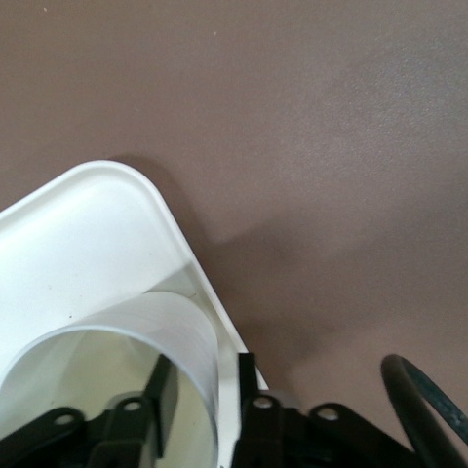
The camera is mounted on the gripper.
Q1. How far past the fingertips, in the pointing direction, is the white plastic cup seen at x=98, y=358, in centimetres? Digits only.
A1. 2.6

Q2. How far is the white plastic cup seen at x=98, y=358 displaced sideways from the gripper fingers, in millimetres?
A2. left by 55

